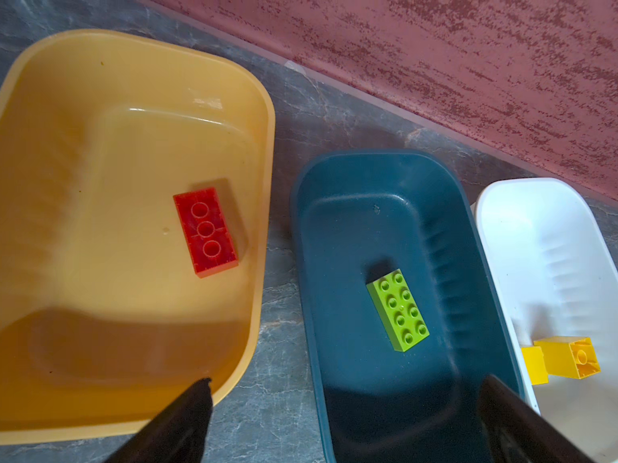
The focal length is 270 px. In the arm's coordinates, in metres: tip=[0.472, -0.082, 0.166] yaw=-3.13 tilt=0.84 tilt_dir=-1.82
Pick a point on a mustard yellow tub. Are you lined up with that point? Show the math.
Mustard yellow tub: at (46, 125)
Spot straight below the gripper: (293, 362)
Gap right in the picture ≈ -0.188 m
Gap up in the picture ≈ 0.152 m
Picture right, in the arm's axes = (cos(yaw), sin(yaw)) = (cos(-3.13), sin(-3.13)) = (-1.000, -0.012)
Picture up, in the arm's axes = (-sin(yaw), cos(yaw)) = (0.012, -1.000)
Move = gap right · picture right + gap up · picture up = -0.188 · (-1.000, -0.012) + 0.152 · (0.012, -1.000) = (0.190, -0.150) m
Target = tip + move = (0.472, -0.082) + (0.190, -0.150) = (0.662, -0.232) m
Distance to move = √(0.190² + (-0.150)²) = 0.242 m
Lined up (within 0.02 m)? 0.242 ≥ 0.02, so no
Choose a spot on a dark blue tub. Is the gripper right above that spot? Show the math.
Dark blue tub: at (338, 209)
Spot straight below the gripper: (293, 362)
Gap right in the picture ≈ 0.038 m
Gap up in the picture ≈ 0.136 m
Picture right, in the arm's axes = (cos(yaw), sin(yaw)) = (cos(-3.13), sin(-3.13)) = (-1.000, -0.012)
Picture up, in the arm's axes = (-sin(yaw), cos(yaw)) = (0.012, -1.000)
Move = gap right · picture right + gap up · picture up = 0.038 · (-1.000, -0.012) + 0.136 · (0.012, -1.000) = (-0.036, -0.136) m
Target = tip + move = (0.472, -0.082) + (-0.036, -0.136) = (0.436, -0.218) m
Distance to move = √((-0.036)² + (-0.136)²) = 0.141 m
Lined up (within 0.02 m)? 0.141 ≥ 0.02, so no
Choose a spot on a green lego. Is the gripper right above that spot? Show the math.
Green lego: at (398, 310)
Spot straight below the gripper: (293, 362)
Gap right in the picture ≈ 0.091 m
Gap up in the picture ≈ 0.041 m
Picture right, in the arm's axes = (cos(yaw), sin(yaw)) = (cos(-3.13), sin(-3.13)) = (-1.000, -0.012)
Picture up, in the arm's axes = (-sin(yaw), cos(yaw)) = (0.012, -1.000)
Move = gap right · picture right + gap up · picture up = 0.091 · (-1.000, -0.012) + 0.041 · (0.012, -1.000) = (-0.091, -0.042) m
Target = tip + move = (0.472, -0.082) + (-0.091, -0.042) = (0.381, -0.124) m
Distance to move = √((-0.091)² + (-0.042)²) = 0.100 m
Lined up (within 0.02 m)? 0.100 ≥ 0.02, so no
